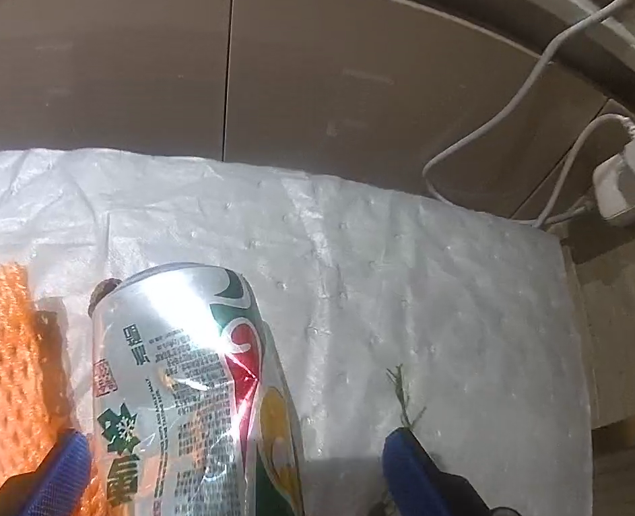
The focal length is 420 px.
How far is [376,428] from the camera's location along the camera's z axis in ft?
0.601

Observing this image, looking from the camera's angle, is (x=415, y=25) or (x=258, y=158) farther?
(x=258, y=158)

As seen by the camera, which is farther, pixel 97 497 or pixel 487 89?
pixel 487 89

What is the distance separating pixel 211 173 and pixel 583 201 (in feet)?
1.117

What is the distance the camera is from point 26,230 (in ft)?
0.633

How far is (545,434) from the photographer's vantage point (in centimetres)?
20.3

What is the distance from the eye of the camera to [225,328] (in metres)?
0.129

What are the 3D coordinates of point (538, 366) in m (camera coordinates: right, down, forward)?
(0.140, 0.059, 0.226)

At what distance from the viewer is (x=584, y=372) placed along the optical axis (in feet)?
0.768

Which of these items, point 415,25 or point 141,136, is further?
point 141,136

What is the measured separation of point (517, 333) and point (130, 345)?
21.6 centimetres

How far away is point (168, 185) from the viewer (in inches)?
8.98

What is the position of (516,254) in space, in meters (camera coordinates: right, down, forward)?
(0.139, -0.007, 0.267)

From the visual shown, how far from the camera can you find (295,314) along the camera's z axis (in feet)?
0.668

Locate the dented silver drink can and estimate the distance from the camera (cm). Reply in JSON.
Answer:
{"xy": [199, 426], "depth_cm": 11.2}

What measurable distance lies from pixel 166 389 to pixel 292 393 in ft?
0.253

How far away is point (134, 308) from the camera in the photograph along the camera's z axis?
0.129 meters

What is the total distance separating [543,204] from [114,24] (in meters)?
0.398
